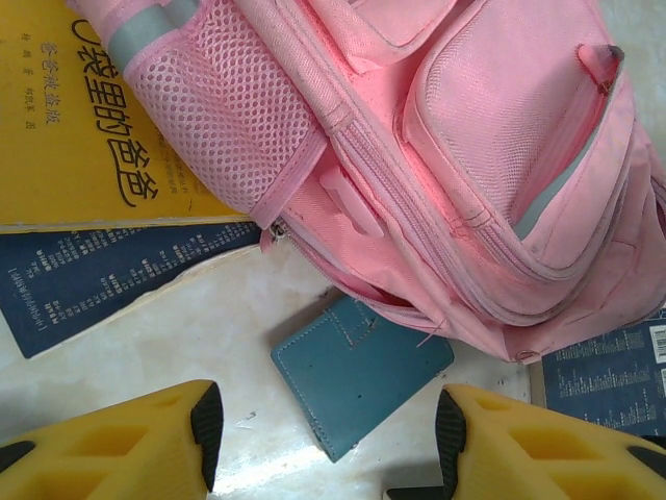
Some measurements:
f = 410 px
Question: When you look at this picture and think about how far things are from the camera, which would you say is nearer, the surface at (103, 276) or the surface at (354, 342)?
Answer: the surface at (103, 276)

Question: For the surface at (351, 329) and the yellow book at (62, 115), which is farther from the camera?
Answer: the surface at (351, 329)

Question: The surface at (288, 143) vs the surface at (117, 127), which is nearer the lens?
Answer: the surface at (288, 143)

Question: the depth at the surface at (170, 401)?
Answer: about 3.2 inches

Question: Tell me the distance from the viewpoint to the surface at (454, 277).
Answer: about 7.7 inches

